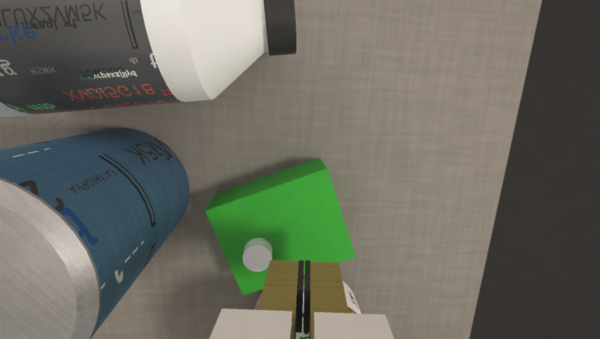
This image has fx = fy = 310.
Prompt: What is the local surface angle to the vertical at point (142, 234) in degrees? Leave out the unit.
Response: 0

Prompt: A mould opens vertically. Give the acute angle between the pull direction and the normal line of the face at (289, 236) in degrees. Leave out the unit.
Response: 0

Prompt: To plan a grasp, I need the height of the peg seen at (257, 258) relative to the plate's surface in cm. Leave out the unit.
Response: 1

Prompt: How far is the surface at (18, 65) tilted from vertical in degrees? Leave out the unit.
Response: 64

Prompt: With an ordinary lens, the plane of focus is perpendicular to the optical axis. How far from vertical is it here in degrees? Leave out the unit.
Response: 76

